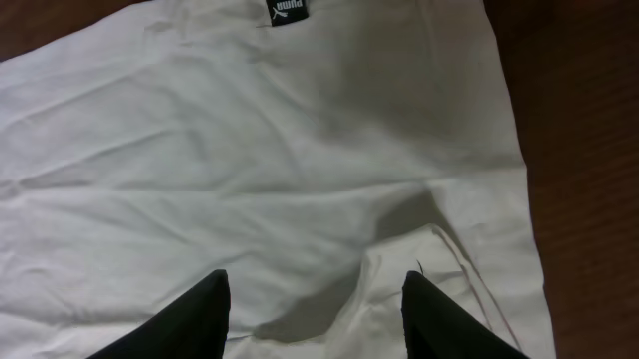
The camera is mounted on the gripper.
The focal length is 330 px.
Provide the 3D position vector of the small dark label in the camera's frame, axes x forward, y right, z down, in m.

(0.149, -0.015, -0.074)

